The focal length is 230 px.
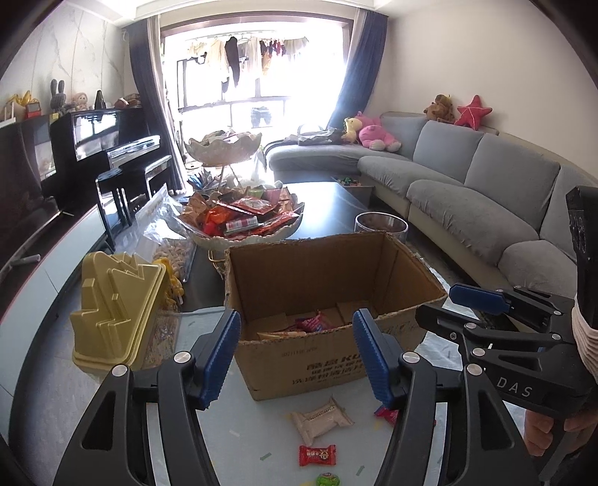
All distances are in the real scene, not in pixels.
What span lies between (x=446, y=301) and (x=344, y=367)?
294 millimetres

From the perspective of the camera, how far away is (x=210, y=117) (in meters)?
3.341

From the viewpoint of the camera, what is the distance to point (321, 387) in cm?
26.7

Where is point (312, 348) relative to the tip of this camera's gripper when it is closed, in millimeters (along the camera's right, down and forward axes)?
(15, 49, 62)

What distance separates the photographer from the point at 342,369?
24.0cm

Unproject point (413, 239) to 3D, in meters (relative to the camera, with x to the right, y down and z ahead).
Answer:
(0.770, -0.097, 1.364)

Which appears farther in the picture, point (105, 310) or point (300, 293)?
point (300, 293)

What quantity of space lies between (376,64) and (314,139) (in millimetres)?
1480

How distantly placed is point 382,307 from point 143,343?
35.8 cm

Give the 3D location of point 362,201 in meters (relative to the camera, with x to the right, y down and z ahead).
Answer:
(0.512, -0.407, 1.686)

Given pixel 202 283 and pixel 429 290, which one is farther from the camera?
pixel 202 283

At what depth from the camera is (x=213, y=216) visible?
469mm

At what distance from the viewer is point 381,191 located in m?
1.528

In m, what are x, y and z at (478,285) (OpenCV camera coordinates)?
(0.847, 0.143, 0.816)

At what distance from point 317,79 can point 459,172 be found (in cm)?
257.2

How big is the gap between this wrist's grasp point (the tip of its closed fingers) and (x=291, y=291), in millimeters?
214

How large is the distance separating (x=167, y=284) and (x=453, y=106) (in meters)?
2.416

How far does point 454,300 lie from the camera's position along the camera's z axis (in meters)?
0.163

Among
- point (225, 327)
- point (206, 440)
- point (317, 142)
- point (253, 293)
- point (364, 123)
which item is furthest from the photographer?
point (364, 123)

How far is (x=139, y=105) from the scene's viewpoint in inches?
65.60

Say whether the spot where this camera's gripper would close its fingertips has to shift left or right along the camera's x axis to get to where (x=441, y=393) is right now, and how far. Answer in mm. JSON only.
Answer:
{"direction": "right", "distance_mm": 52}

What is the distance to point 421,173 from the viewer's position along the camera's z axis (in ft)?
4.267

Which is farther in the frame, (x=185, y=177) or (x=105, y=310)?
(x=185, y=177)

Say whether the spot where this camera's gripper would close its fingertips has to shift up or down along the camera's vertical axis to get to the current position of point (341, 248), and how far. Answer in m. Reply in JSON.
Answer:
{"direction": "up", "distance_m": 0.043}

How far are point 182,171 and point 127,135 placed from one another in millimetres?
791

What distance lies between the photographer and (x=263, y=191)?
56.7 cm

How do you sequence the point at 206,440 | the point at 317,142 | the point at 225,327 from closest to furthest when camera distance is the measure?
1. the point at 225,327
2. the point at 206,440
3. the point at 317,142
